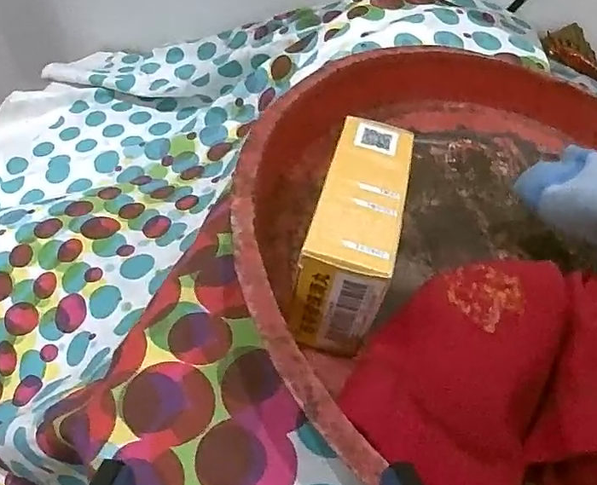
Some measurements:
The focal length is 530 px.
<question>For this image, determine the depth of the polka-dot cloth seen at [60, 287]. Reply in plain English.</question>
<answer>That's 32.5 cm.</answer>
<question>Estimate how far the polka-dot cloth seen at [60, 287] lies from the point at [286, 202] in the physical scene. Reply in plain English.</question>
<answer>Approximately 17.7 cm.</answer>
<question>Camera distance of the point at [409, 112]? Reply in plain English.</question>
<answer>Its depth is about 31.9 cm.</answer>
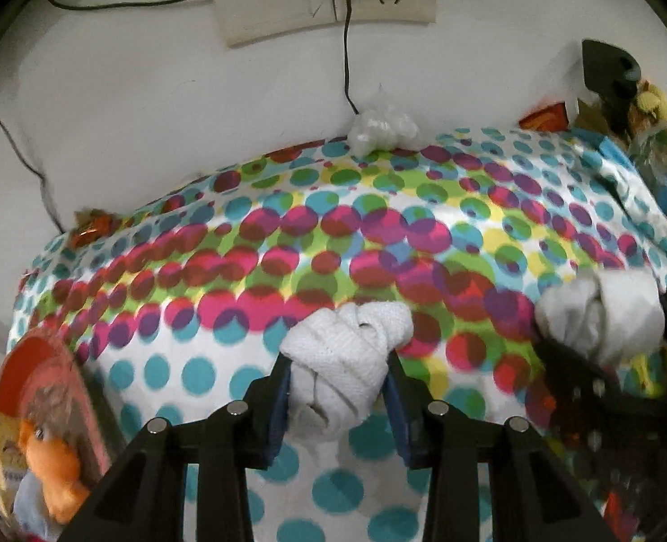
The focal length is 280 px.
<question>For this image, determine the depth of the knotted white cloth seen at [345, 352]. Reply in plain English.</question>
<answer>That's 9.3 cm.</answer>
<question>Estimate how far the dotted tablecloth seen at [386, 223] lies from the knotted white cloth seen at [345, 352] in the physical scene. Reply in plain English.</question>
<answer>Approximately 10.9 cm.</answer>
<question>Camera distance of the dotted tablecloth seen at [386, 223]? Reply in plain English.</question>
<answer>Its depth is about 17.9 cm.</answer>
